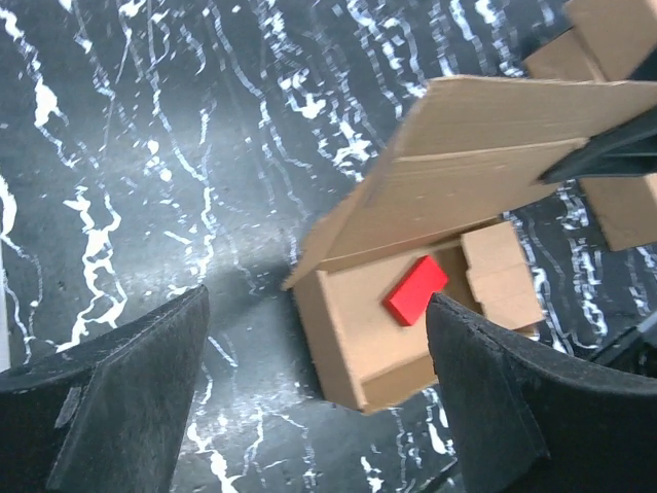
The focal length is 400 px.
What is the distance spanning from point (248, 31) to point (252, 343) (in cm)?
25.2

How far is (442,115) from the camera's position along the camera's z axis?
0.548 feet

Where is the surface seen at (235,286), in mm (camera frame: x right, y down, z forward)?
(-65, 28, 281)

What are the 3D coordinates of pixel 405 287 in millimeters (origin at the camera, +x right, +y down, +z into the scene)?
(62, 33, 324)

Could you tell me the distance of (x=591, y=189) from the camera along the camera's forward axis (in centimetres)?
48.6

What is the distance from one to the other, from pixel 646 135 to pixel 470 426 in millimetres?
248

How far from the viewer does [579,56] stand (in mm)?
450

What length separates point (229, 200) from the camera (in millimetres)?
293

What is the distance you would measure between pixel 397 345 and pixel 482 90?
0.216 m

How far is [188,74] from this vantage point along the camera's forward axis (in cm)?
30.0

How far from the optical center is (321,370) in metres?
0.284

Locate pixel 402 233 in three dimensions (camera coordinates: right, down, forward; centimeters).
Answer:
(5.1, -0.9, 28.0)

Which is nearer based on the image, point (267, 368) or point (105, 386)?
point (105, 386)

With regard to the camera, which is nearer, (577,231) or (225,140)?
(225,140)

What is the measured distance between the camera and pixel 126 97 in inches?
10.88

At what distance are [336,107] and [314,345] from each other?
0.672 ft

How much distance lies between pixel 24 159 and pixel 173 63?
0.123m

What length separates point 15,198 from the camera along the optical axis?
9.22 inches

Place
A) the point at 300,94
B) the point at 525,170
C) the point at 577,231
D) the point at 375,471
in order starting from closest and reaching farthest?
the point at 525,170 < the point at 375,471 < the point at 300,94 < the point at 577,231

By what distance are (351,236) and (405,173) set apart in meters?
0.058

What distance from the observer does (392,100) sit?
0.386 metres

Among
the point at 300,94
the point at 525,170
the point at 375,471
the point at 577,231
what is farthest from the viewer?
the point at 577,231
